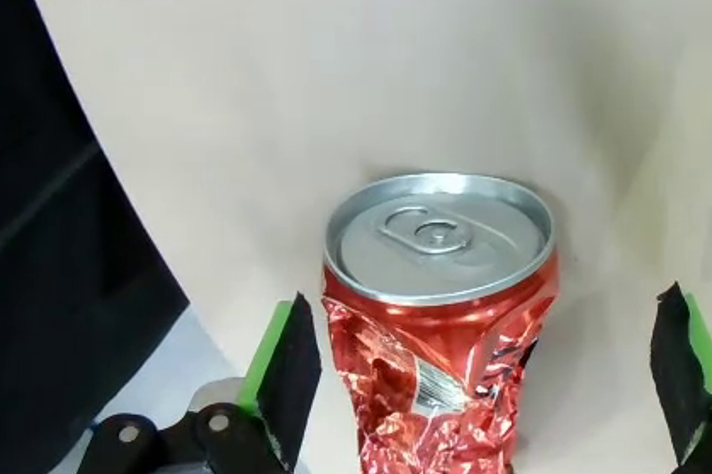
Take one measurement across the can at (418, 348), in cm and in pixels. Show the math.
Real span: about 4.5 cm
Edge pixels: (332, 348), (531, 348)
Span in the image = 531 - 332 = 199 px
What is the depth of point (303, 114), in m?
0.159
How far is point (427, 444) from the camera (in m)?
0.137
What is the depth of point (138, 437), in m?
0.088
